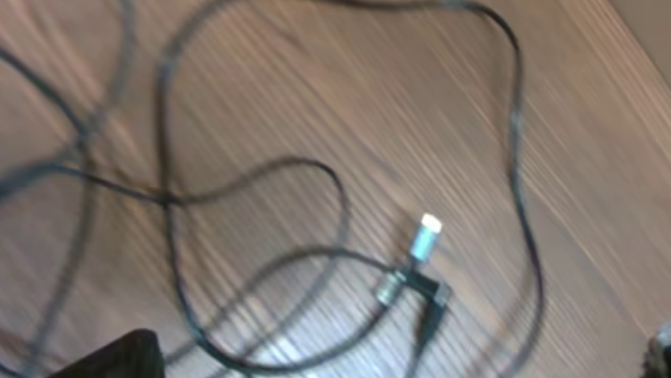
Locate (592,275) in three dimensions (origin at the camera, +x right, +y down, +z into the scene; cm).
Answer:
(19.9, 6.7, 41.0)

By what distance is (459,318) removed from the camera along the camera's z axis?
0.383 m

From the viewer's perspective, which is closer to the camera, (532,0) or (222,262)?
(222,262)

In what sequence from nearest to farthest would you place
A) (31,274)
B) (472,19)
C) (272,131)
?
(31,274) → (272,131) → (472,19)

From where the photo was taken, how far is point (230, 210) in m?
0.361

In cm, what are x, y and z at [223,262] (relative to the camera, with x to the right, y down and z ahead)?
(-6.7, 4.4, 35.7)

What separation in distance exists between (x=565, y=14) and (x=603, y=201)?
158mm

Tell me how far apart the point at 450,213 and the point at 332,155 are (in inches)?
3.69

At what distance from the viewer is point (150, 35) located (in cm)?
36.6

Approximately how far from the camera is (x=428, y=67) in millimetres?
404

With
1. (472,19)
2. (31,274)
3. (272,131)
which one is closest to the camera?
(31,274)

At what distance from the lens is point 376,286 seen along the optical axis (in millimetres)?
374

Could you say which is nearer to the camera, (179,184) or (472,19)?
(179,184)

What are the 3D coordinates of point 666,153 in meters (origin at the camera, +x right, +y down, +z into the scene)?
(0.283, -0.030, 0.442)

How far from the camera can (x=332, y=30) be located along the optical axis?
392mm

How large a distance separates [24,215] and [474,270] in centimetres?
28.0

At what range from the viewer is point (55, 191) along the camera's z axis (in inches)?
13.49

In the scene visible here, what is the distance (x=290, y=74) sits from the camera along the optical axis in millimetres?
382

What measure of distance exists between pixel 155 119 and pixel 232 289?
0.115 meters

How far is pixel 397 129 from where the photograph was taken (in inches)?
15.44

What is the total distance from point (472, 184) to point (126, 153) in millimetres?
230

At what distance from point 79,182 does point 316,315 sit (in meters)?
0.161

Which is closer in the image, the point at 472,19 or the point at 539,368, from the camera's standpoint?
the point at 539,368
